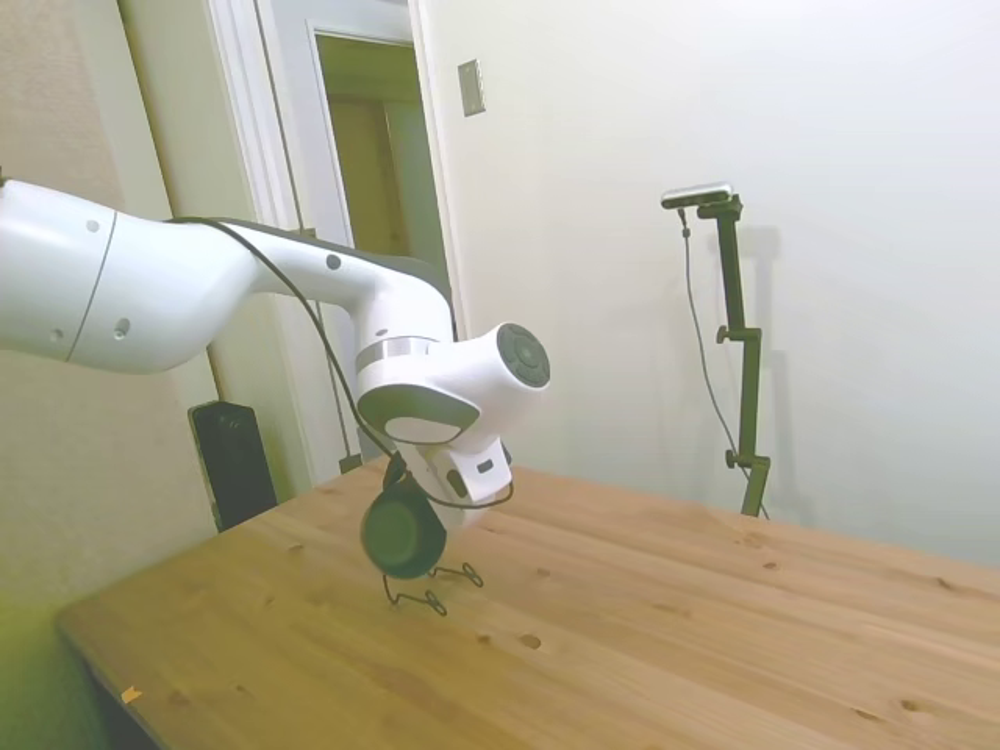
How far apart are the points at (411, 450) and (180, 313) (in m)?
0.354
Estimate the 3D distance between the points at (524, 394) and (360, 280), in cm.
18.4
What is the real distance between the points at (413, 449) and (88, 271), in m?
0.402
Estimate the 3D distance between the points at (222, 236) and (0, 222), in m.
0.135
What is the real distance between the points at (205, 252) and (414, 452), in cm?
34.9
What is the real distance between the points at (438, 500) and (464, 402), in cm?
20.4
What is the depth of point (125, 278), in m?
0.387
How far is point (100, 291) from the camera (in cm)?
37.9
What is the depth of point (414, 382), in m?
0.528
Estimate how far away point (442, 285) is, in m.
0.604
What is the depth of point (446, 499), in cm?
70.1
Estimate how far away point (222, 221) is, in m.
0.485
